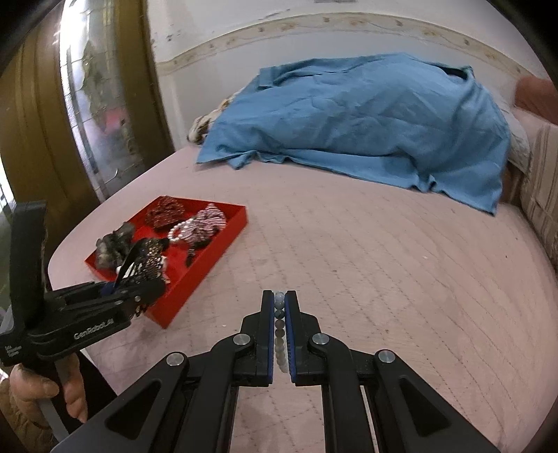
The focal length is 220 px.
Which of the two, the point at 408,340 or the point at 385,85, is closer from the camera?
the point at 408,340

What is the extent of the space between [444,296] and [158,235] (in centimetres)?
49.3

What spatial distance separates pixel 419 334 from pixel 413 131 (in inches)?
18.58

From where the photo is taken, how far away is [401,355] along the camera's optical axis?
0.578 feet

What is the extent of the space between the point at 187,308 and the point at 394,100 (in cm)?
62.1

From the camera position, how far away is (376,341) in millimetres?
197

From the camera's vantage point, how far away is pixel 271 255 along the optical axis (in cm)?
31.8

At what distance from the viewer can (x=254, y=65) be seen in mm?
741

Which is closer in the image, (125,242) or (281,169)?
(125,242)

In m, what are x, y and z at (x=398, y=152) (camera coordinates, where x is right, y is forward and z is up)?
(0.321, 0.458, 0.230)

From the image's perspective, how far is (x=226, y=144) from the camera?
0.655 metres

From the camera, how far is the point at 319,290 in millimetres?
262

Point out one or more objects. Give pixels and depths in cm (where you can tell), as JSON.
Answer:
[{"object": "red tray", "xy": [209, 258], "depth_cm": 29.5}, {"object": "pale beaded bracelet", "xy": [279, 307]}]

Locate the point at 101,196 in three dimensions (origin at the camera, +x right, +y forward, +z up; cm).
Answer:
(-90.4, 82.6, 23.3)

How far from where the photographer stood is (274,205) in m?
0.421

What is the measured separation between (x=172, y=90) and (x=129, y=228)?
119.4 cm

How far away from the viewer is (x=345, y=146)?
1.699 ft

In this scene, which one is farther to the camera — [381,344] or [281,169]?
[281,169]
